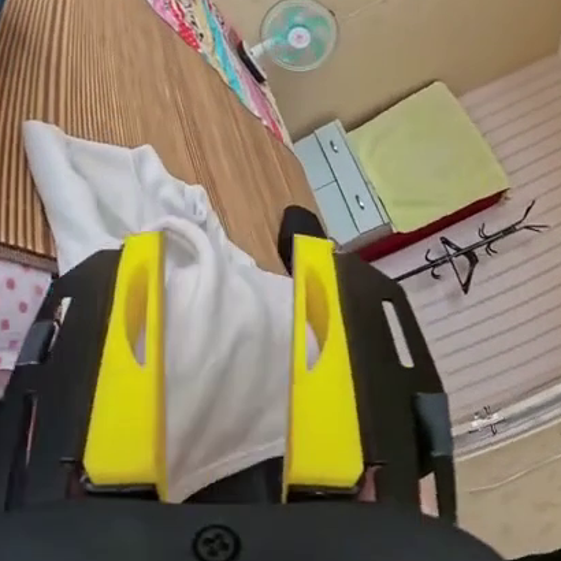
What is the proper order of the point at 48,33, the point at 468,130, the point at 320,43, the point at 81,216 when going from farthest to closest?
the point at 468,130, the point at 320,43, the point at 48,33, the point at 81,216

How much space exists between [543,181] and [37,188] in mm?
4050

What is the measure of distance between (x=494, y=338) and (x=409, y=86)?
2.411 meters

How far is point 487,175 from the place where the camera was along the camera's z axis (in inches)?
121.55

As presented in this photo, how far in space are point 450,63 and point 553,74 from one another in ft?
4.406

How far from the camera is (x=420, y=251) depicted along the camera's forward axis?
140.42 inches

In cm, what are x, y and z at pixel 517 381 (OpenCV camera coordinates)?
(210.9, 91.0, 305.8)

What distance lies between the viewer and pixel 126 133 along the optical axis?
0.613 meters

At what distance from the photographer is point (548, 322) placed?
3038 mm

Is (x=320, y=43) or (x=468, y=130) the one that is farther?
(x=468, y=130)

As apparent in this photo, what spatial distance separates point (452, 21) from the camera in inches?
102.25

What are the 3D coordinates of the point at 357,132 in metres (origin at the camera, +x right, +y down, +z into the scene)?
(0.764, -1.401, 3.509)

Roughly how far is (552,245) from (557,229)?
166 millimetres

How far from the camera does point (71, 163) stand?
14.73 inches

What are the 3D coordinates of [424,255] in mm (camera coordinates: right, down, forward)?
(1371, -221, 3548)

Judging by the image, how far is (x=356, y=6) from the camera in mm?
2327

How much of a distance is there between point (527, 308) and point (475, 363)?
2.223 feet

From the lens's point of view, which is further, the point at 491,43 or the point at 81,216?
the point at 491,43

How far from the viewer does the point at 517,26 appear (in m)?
2.722

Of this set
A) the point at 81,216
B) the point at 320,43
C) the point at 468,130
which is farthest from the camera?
the point at 468,130

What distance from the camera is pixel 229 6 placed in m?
2.108

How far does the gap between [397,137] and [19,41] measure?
3451 mm

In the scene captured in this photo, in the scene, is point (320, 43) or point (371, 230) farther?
point (371, 230)
